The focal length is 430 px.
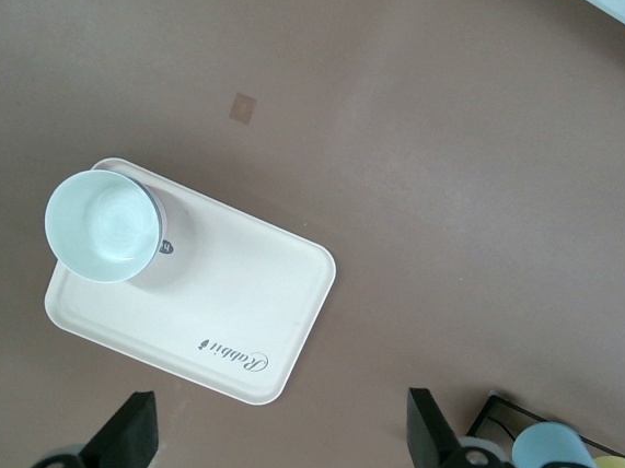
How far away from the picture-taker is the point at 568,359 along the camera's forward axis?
20.93 inches

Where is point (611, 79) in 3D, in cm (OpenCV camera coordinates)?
(33.7, -17.5, 47.7)

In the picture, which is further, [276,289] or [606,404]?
[606,404]

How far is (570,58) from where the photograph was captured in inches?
18.59

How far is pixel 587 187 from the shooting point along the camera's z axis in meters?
0.50

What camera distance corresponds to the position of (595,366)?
21.02 inches

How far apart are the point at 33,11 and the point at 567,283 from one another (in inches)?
27.05

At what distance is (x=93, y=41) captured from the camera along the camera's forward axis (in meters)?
0.46

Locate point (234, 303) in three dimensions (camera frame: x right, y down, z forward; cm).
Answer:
(-9.4, 8.4, 51.2)

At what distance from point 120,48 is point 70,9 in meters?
0.07

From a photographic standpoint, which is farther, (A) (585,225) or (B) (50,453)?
(B) (50,453)

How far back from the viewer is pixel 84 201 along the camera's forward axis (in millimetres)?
463

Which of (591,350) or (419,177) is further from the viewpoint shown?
(591,350)

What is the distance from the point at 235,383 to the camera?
52.8 cm

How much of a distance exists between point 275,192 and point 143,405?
0.37 metres

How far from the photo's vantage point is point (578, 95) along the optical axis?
0.48 meters

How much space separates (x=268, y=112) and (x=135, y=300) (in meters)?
0.28

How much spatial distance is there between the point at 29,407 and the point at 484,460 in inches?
24.11

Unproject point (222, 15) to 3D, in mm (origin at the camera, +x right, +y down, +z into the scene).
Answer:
(-98, -238, 460)

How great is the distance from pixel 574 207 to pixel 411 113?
8.87 inches

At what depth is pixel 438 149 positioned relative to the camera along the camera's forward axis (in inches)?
19.17
